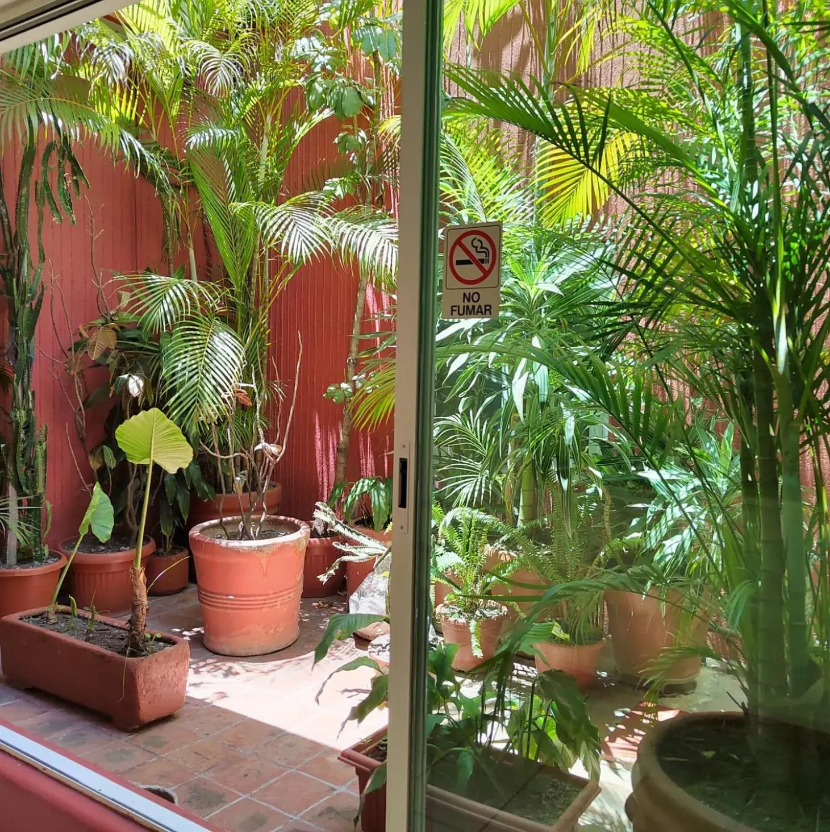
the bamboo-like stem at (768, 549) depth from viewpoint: 2.6m.
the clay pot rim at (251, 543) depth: 4.5m.
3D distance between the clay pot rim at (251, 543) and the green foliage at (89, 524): 0.6m.
